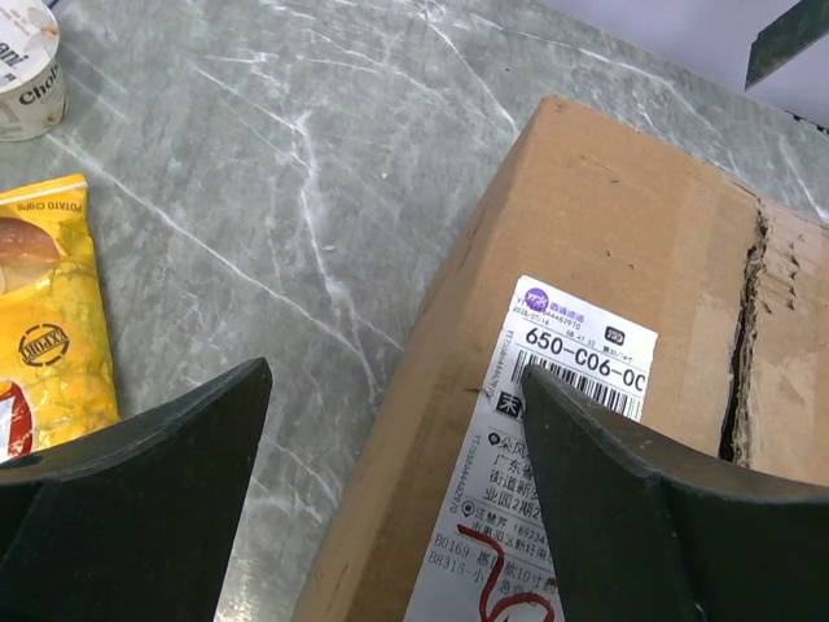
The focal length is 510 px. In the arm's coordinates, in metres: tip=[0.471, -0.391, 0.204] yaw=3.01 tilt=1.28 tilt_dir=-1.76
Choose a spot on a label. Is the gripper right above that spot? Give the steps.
Label: pixel (487, 564)
Going straight down, the gripper lands at: (349, 453)
Offset right in the image ≈ 0.026 m
Offset up in the image ≈ -0.050 m
Image right, in the arm's axes = (cos(yaw), sin(yaw)) = (cos(3.01), sin(3.01)) = (-0.991, 0.131)
Image up, in the arm's axes = (-sin(yaw), cos(yaw)) = (-0.131, -0.991)
Move = offset right × image right + offset up × image up = 0.026 × (-0.991, 0.131) + (-0.050) × (-0.131, -0.991) = (-0.019, 0.053) m
Target = tip + move = (0.471, -0.391) + (-0.019, 0.053) = (0.452, -0.338) m
Distance to move = √((-0.019)² + 0.053²) = 0.056 m
Lined up (within 0.02 m)? 0.056 ≥ 0.02, so no
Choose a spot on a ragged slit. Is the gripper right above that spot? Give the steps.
Ragged slit: pixel (735, 441)
Going straight down, the gripper lands at: (349, 453)
Offset right in the image ≈ 0.110 m
Offset up in the image ≈ -0.016 m (as if seen from straight overhead; perspective puts the point's pixel above the landing spot)
Image right, in the arm's axes = (cos(yaw), sin(yaw)) = (cos(3.01), sin(3.01)) = (-0.991, 0.131)
Image up, in the arm's axes = (-sin(yaw), cos(yaw)) = (-0.131, -0.991)
Move = offset right × image right + offset up × image up = 0.110 × (-0.991, 0.131) + (-0.016) × (-0.131, -0.991) = (-0.107, 0.030) m
Target = tip + move = (0.471, -0.391) + (-0.107, 0.030) = (0.364, -0.361) m
Distance to move = √((-0.107)² + 0.030²) = 0.111 m
Lined up (within 0.02 m)? 0.111 ≥ 0.02, so no
